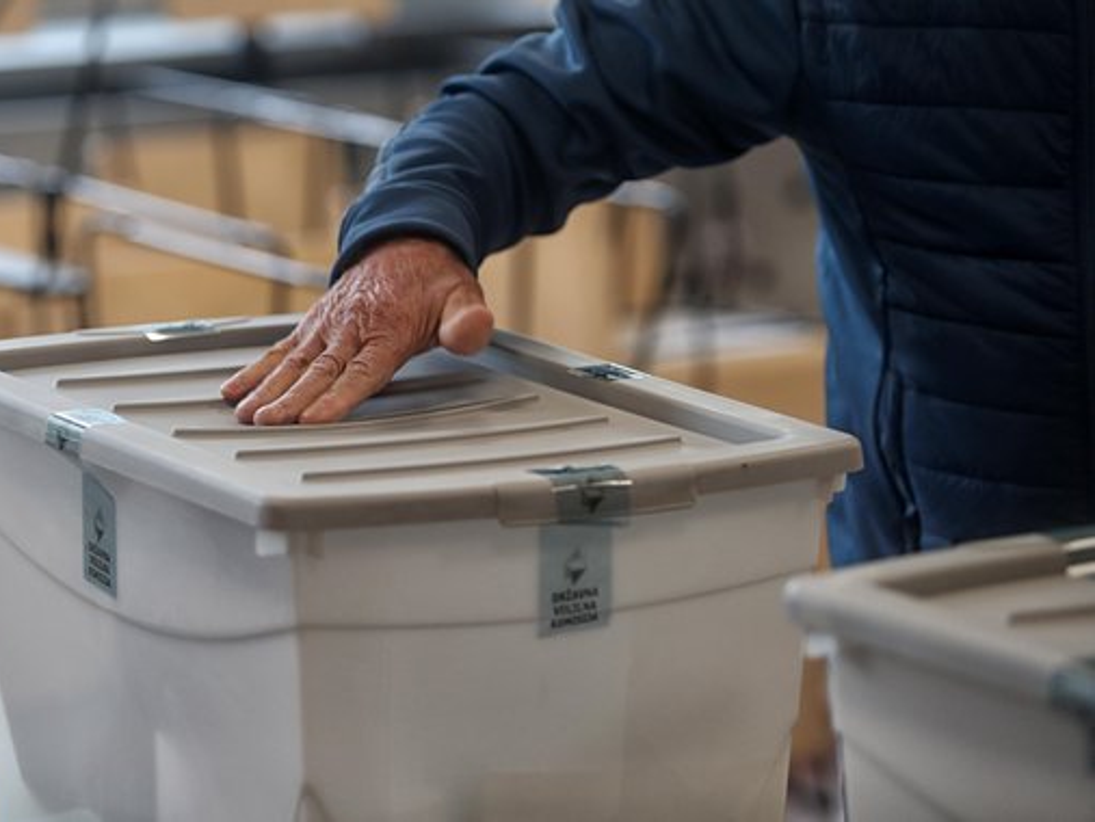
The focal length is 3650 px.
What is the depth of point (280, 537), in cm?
212.3
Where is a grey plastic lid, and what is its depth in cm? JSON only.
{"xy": [386, 442], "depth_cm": 229.9}
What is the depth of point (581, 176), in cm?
270.1
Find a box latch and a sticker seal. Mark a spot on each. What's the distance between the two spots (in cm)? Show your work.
Box latch: pixel (589, 492), depth ≈ 217.8 cm
Sticker seal: pixel (100, 537), depth ≈ 231.1 cm
Gap across the image ≈ 30.3 cm
Depth gap = 231.1 - 217.8 = 13.3 cm
Straight-line distance = √(gap across the image² + depth gap²) = √(30.3² + 13.3²) = 33.1 cm
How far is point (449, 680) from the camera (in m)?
2.200
